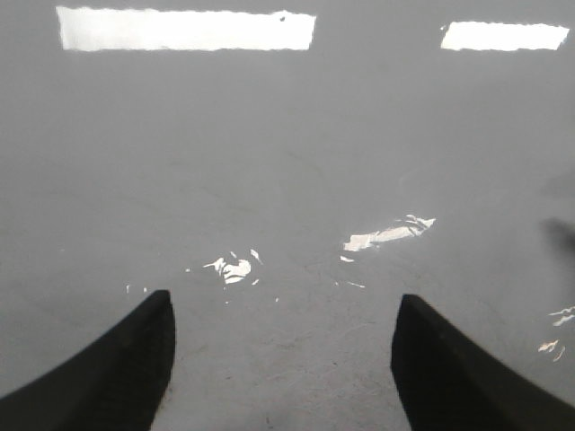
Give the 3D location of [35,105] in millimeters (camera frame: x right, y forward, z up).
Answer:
(-94, 166, 34)

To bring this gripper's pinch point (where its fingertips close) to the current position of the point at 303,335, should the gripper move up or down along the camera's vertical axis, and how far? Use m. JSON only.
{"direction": "down", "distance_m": 0.031}

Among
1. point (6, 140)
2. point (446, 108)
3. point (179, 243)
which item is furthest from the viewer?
point (446, 108)

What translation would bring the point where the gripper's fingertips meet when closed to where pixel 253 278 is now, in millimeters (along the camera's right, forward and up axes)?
(-15, 84, -4)

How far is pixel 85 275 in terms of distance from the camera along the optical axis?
0.563 feet

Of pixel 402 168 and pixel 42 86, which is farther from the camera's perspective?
pixel 402 168

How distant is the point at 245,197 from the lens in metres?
0.20

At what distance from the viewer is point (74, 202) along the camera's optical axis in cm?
17.2

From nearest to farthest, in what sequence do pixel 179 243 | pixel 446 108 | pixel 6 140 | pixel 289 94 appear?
pixel 6 140, pixel 179 243, pixel 289 94, pixel 446 108

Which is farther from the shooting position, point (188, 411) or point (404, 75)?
point (404, 75)

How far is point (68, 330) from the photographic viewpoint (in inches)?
6.57

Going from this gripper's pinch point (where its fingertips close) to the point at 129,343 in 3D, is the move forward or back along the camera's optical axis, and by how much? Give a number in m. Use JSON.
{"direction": "back", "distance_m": 0.032}

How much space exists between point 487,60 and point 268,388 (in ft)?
0.73

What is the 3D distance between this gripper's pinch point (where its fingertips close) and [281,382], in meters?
0.10

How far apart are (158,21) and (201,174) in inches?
2.67

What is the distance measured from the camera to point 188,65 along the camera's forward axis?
196 mm

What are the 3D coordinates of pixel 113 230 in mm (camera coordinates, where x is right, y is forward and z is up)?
(-70, 178, -13)

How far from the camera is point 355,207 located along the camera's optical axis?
227 millimetres

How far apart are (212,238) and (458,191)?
14.4 centimetres

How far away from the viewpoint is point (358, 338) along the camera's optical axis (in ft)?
0.72

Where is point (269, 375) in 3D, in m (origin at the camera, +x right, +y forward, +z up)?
(-0.008, 0.197, -0.079)

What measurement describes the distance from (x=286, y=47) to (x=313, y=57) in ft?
0.05

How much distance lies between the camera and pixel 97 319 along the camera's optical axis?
0.565 feet

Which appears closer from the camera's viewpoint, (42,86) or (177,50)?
(42,86)

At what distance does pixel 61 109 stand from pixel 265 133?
85 millimetres

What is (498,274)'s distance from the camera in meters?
0.26
